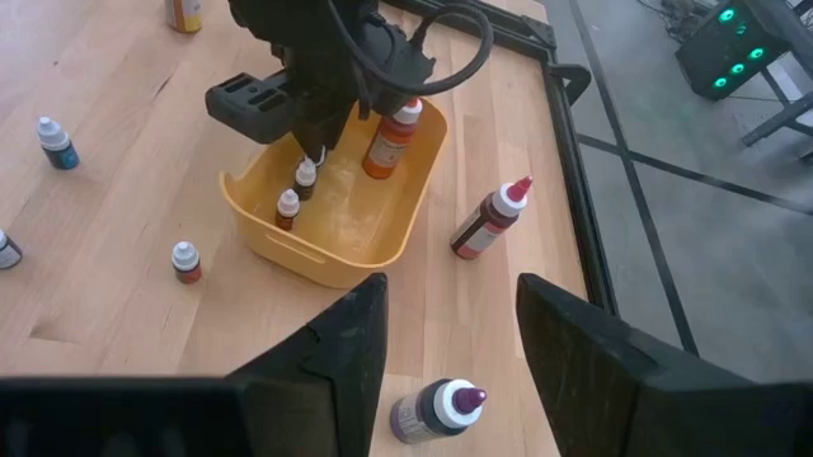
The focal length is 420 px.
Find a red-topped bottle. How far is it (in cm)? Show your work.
Location: (496, 215)
Opposite edges: (481, 203), (505, 227)
Size in the image = sqrt((505 - 481)^2 + (227 - 203)^2) = 34 px
True size ≈ 3.1 cm
Distance from the camera = focal length * true size / size in the image = 420 * 3.1 / 34 = 38.3 cm
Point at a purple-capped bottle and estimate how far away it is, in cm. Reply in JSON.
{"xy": [433, 414], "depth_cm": 25.9}
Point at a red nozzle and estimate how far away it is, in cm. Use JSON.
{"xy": [521, 188], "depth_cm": 35.1}
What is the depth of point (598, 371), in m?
0.07
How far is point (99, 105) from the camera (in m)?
0.37
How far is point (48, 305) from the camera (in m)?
0.28
